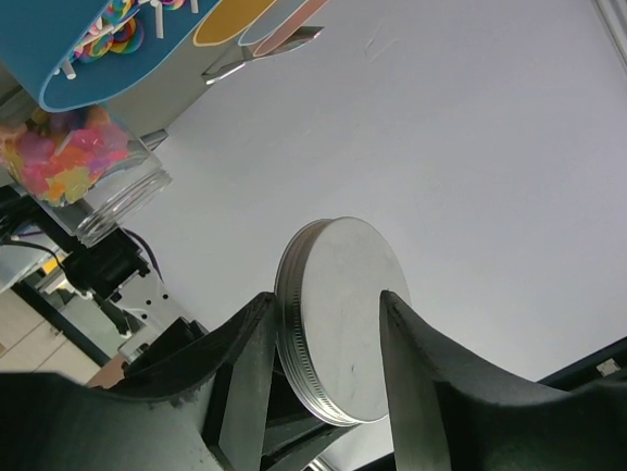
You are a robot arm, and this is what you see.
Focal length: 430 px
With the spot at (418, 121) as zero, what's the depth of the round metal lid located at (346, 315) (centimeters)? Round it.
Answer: -61 cm.
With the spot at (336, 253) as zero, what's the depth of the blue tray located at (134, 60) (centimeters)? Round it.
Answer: 11 cm.
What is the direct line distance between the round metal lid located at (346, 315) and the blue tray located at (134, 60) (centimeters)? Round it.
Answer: 21 cm.
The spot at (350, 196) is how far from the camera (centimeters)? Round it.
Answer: 83 cm.
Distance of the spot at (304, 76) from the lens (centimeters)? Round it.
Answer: 76 cm.
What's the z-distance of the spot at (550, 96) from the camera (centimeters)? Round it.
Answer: 72 cm.
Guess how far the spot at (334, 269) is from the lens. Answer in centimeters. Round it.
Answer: 15 cm.
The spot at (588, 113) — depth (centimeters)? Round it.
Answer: 73 cm.
